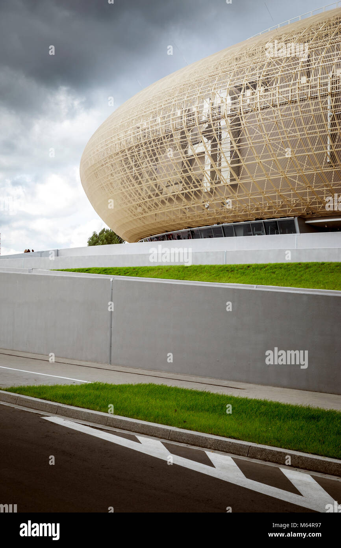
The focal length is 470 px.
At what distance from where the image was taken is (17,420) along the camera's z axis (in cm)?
671

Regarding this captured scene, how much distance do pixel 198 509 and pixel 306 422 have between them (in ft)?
10.2

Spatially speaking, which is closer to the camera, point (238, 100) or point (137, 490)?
point (137, 490)

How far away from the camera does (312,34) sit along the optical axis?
29.0 metres

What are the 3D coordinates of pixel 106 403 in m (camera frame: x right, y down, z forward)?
(-1.02, 2.05, 7.45)

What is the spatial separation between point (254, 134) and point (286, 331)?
23.0m

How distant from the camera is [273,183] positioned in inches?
1216

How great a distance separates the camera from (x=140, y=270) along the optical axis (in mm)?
24562

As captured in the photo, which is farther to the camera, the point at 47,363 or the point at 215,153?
the point at 215,153

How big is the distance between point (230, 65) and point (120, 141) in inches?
446

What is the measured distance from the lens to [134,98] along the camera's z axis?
139 feet

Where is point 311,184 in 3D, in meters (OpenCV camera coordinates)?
(8.89, -5.62, 29.53)

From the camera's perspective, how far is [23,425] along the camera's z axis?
6.48 meters

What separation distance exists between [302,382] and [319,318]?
1350 mm

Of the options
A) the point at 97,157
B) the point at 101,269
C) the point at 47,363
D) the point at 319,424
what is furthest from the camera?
the point at 97,157

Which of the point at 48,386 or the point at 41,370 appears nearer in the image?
the point at 48,386

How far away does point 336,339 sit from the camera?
30.7 feet

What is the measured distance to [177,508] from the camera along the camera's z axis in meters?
3.97

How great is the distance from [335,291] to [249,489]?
6509mm

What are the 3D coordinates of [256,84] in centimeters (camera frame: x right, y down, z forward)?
(555, -1215, 3011)

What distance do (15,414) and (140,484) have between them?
3.33 metres

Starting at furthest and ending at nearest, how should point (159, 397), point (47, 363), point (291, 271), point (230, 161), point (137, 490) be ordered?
point (230, 161), point (291, 271), point (47, 363), point (159, 397), point (137, 490)

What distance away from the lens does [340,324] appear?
9.37 metres
